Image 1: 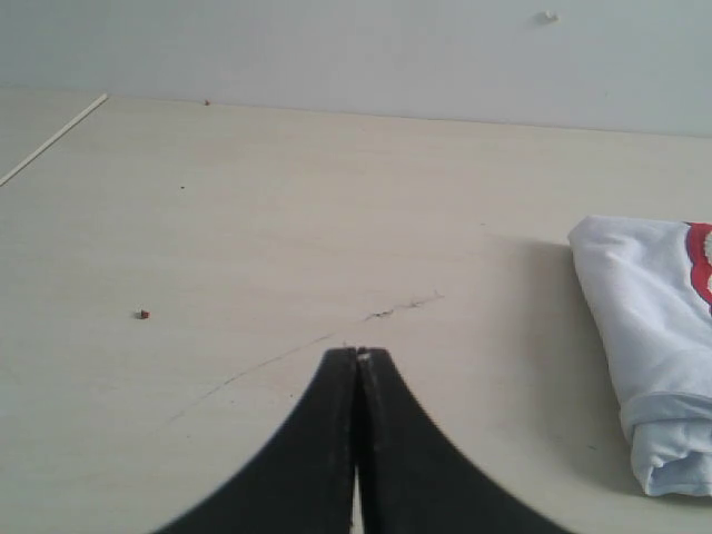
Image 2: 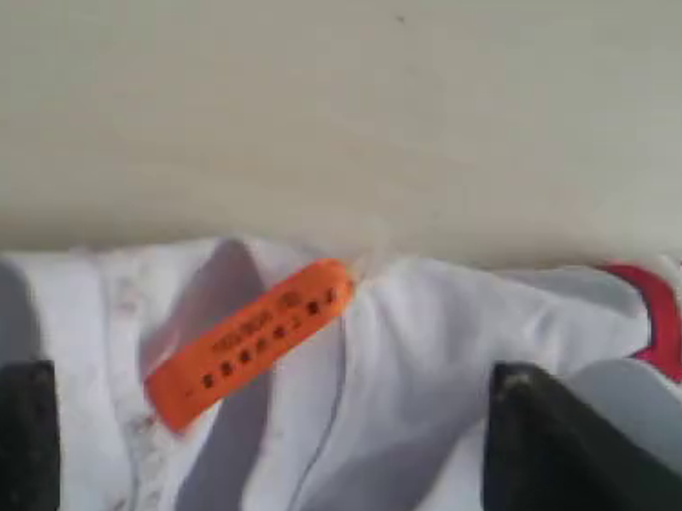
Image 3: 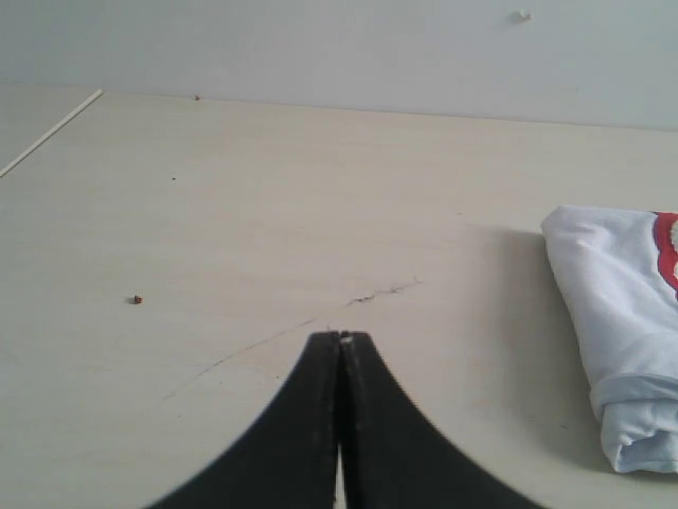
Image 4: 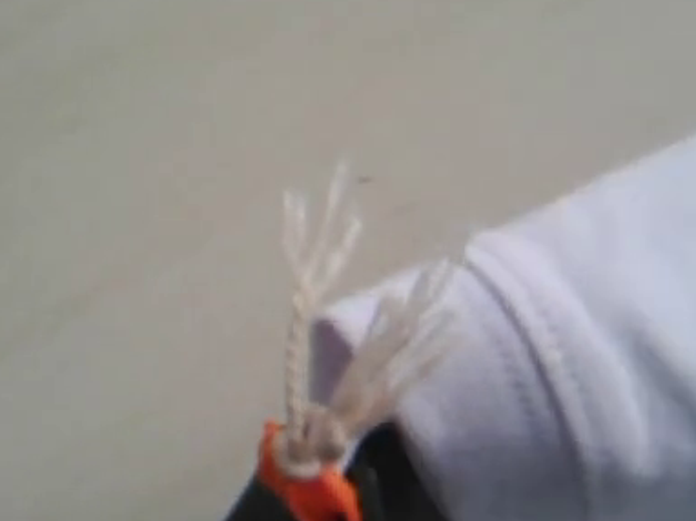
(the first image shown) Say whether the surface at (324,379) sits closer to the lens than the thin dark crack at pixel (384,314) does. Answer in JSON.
{"estimate": true}

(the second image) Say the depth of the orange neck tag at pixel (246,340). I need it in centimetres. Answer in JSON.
{"estimate_cm": 20.0}

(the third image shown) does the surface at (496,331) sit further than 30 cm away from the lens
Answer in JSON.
{"estimate": true}

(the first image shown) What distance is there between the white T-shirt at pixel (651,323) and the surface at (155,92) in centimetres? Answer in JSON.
{"estimate_cm": 60.8}

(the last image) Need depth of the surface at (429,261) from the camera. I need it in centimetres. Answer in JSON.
{"estimate_cm": 26.8}

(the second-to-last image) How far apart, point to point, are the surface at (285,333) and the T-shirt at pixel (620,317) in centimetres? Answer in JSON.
{"estimate_cm": 21.4}

